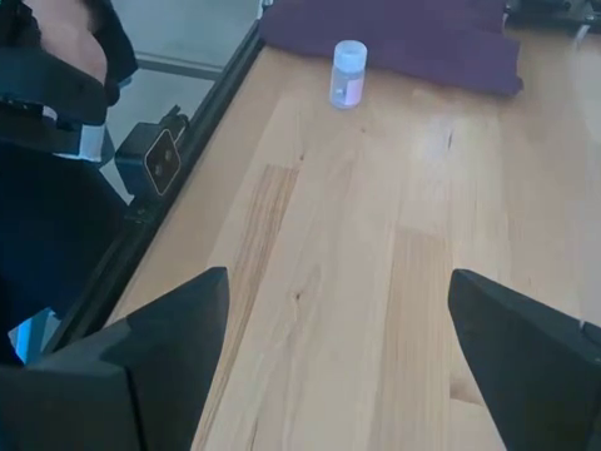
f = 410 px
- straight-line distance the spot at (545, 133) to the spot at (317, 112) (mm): 240
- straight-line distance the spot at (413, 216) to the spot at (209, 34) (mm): 2164
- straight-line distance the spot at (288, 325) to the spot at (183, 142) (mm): 194
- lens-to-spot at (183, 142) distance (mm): 368
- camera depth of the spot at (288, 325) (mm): 285
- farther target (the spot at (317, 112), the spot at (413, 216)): spot at (317, 112)
